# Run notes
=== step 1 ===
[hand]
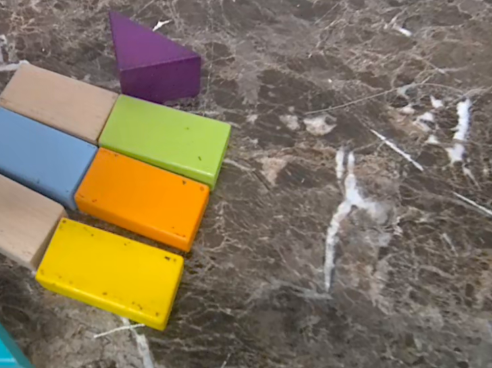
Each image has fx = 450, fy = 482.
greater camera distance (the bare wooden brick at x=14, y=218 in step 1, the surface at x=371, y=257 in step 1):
The surface at x=371, y=257 in step 1.
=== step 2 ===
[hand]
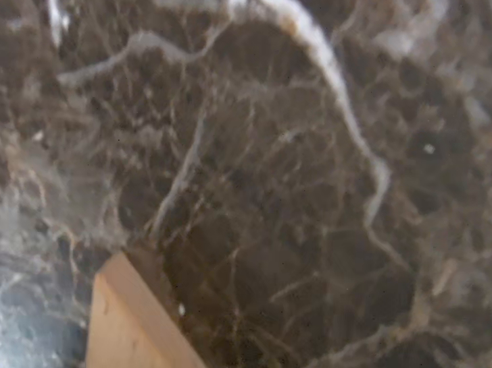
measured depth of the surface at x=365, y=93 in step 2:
4.6 inches.
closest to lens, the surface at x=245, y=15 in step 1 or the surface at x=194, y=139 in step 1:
The surface at x=194, y=139 in step 1.
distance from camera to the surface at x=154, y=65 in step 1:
8.8 inches.
